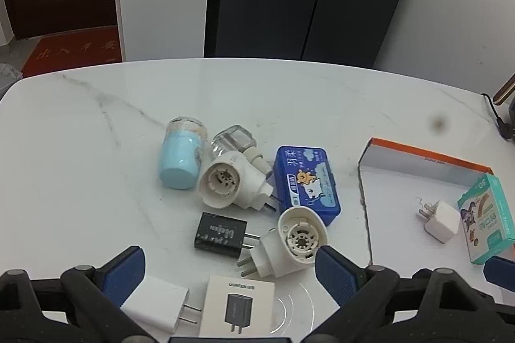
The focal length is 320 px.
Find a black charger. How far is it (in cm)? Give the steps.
Pixel: (220, 236)
Endpoints: (223, 254), (232, 218)
Apparent span = √((232 - 223)² + (254 - 218)²) = 37 px
Physical span ≈ 3.4 cm
Depth = focal length · physical span / apparent span = 320 · 3.4 / 37 = 29.4 cm
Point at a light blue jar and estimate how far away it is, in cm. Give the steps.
Pixel: (180, 157)
Endpoints: (174, 189), (189, 117)
Apparent span = √((189 - 174)² + (189 - 117)²) = 74 px
Physical span ≈ 7.8 cm
Depth = focal length · physical span / apparent span = 320 · 7.8 / 74 = 33.7 cm
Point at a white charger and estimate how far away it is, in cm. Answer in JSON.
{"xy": [160, 304], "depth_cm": 23.6}
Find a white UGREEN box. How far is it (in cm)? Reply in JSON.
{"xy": [239, 305], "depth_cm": 24.1}
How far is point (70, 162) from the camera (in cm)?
34.0
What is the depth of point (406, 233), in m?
0.324
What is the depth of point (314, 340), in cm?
6.1
